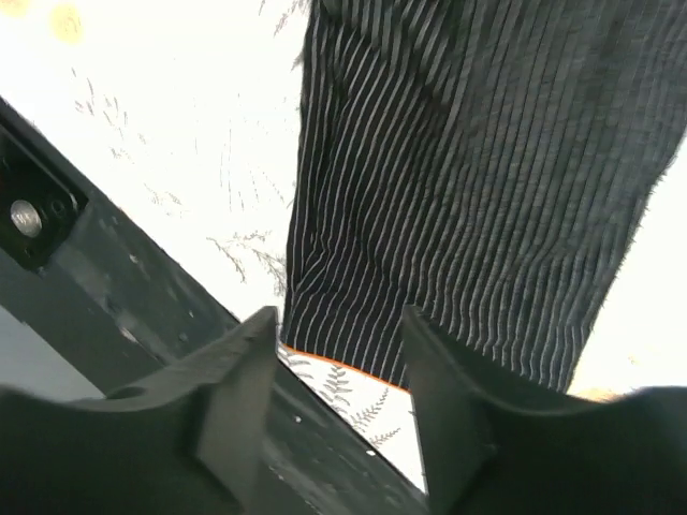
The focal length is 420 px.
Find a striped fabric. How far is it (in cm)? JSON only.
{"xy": [490, 140], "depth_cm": 18.9}
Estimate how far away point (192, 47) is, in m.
0.219
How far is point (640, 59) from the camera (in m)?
0.171
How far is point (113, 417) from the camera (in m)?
0.044
